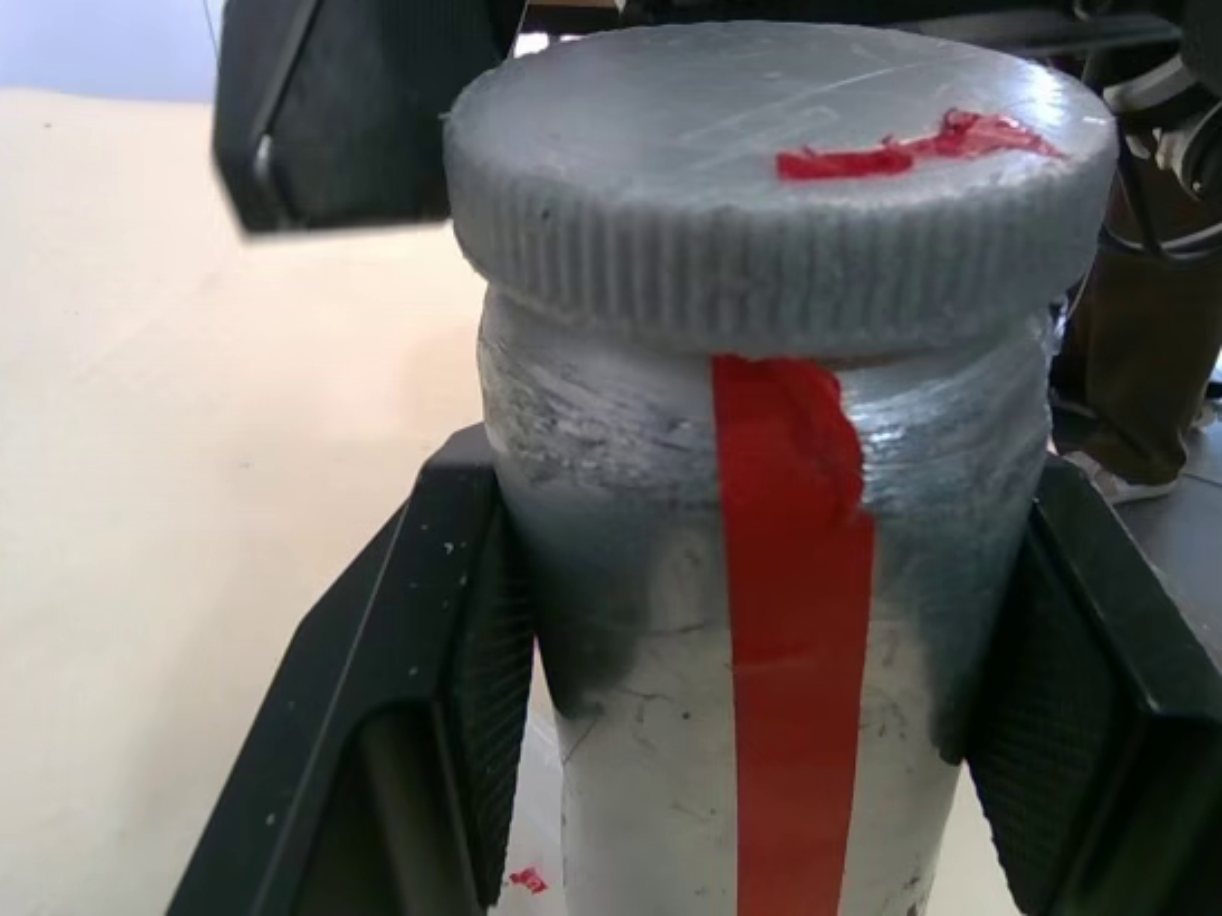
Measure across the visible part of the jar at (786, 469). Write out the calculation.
Real size ≈ 4.2 cm
Edges: (497, 469), (1037, 469)
Size in pixels = 1037 − 497 = 540 px
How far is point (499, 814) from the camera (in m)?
0.073
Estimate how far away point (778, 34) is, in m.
0.084
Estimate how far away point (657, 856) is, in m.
0.080
